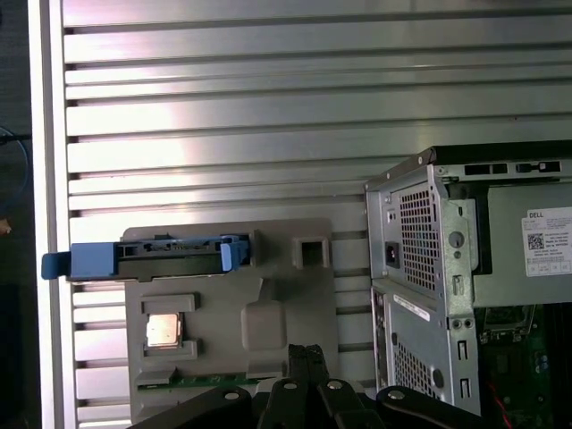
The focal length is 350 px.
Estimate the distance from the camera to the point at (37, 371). Depth: 1152 millimetres.
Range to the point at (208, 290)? Its depth is about 365 millimetres.
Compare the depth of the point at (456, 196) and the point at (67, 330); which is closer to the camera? The point at (456, 196) is closest.
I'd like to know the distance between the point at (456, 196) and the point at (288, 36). Roughly 272 millimetres in a straight line.
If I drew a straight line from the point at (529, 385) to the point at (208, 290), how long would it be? I'd say 344 millimetres.
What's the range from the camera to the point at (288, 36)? I'd estimate 382 millimetres.
